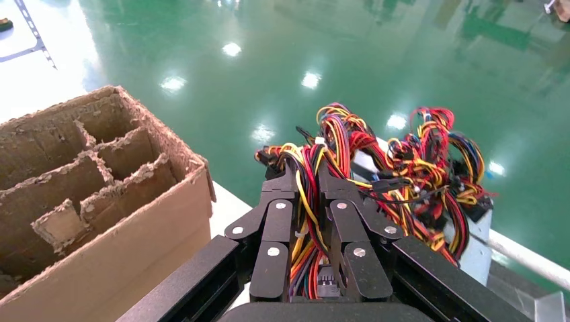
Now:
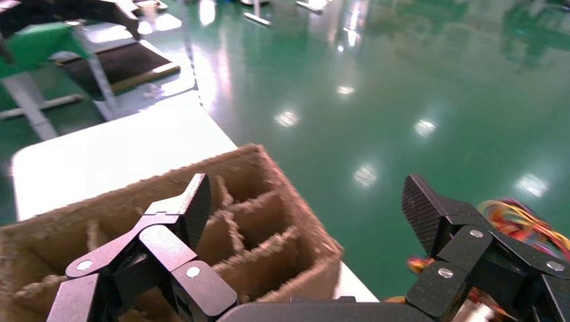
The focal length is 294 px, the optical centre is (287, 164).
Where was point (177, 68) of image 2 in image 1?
[8, 23]
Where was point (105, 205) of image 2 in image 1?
out of view
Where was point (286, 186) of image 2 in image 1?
[150, 119]
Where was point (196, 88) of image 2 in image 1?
[42, 47]
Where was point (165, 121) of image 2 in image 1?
[5, 83]
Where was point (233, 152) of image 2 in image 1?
[88, 95]
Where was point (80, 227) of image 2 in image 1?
out of view
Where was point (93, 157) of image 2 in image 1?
out of view
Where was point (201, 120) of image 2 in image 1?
[57, 79]
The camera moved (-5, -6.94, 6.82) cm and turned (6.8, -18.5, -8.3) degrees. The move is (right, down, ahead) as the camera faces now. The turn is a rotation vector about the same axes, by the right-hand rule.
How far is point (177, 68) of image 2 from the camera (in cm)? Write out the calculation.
Match in image 1: (8, 23)
Lens distortion: small
With the camera's turn undone = (8, 23) rotated by (-6.8, 18.5, 8.3) degrees = (172, 62)
Shift in y = 62 − 68 = -6 px, too small to triangulate
Depth ≈ 189.2 cm
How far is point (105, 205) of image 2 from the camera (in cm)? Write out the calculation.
Match in image 1: out of view, so can't triangulate
Depth ≈ 44.4 cm
